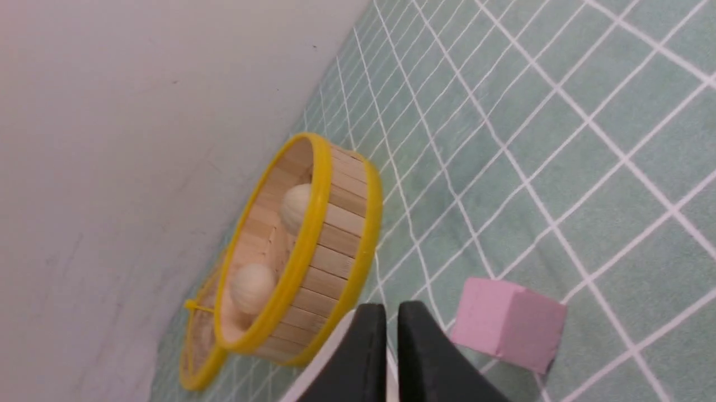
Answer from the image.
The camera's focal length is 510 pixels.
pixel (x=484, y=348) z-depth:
24cm
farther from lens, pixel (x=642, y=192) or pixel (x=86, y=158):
pixel (x=86, y=158)
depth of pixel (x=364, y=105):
61cm
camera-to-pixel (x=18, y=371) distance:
108cm
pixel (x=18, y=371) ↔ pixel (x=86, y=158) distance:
56cm
